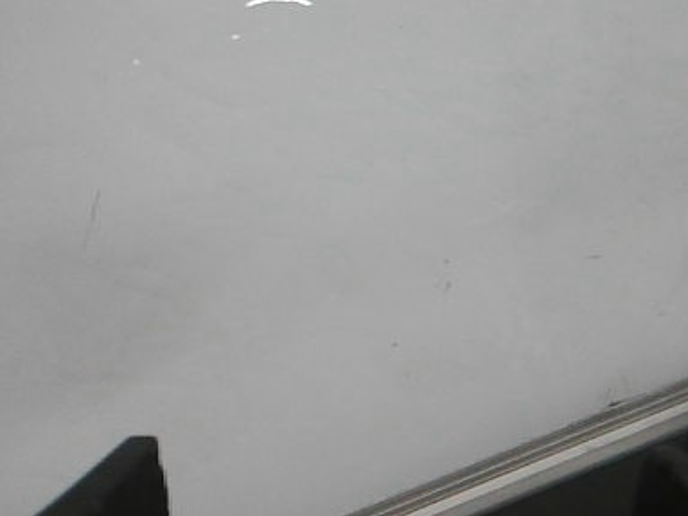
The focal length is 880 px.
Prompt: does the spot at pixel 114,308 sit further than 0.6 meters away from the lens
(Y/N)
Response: N

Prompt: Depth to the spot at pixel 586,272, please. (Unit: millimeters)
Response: 297 millimeters

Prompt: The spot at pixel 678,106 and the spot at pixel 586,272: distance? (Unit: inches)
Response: 2.4 inches

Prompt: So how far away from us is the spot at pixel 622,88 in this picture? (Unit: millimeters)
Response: 278 millimeters

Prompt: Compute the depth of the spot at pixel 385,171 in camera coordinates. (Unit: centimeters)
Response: 27.1 centimeters

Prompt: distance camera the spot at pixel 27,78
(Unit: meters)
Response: 0.238 meters

